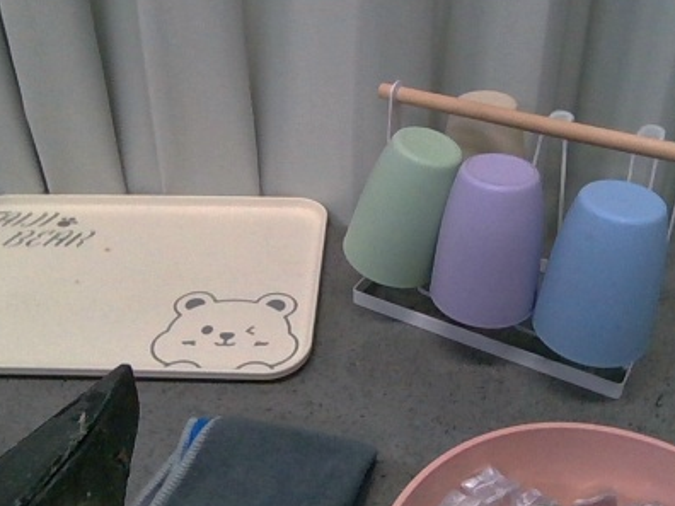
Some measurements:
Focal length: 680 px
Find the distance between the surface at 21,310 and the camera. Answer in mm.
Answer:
583
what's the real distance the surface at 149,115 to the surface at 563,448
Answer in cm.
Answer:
51.0
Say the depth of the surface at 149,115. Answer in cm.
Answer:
67.6
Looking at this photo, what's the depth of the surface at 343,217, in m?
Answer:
0.708
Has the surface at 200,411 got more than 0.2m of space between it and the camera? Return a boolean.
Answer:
true
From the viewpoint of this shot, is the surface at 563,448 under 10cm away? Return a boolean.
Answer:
false
